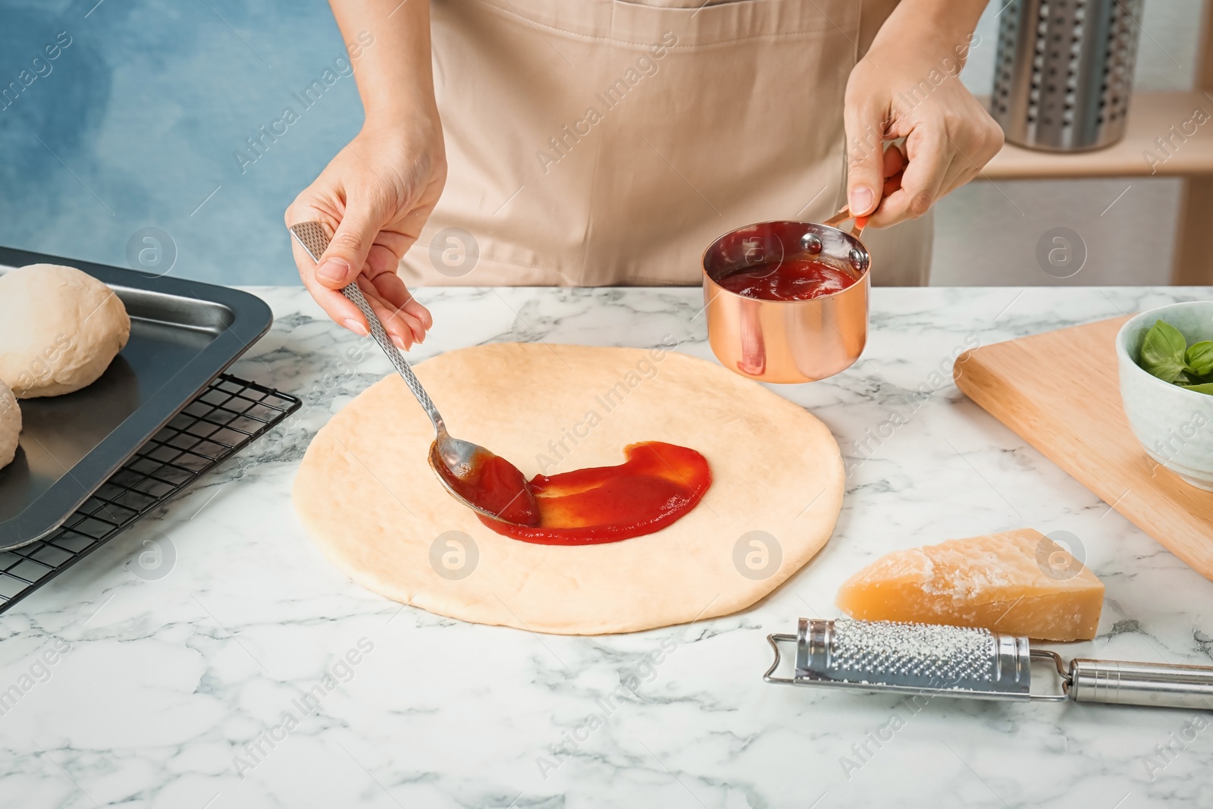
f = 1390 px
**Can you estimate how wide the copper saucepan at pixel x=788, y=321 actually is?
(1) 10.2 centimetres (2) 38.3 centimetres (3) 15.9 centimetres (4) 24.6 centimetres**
(1) 10.2 centimetres

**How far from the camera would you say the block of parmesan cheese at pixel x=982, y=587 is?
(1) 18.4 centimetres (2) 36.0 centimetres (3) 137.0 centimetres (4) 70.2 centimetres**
(4) 70.2 centimetres

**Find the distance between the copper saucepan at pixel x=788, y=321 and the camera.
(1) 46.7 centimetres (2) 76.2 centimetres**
(2) 76.2 centimetres

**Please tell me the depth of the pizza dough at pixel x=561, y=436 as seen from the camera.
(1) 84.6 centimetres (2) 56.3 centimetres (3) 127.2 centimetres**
(1) 84.6 centimetres

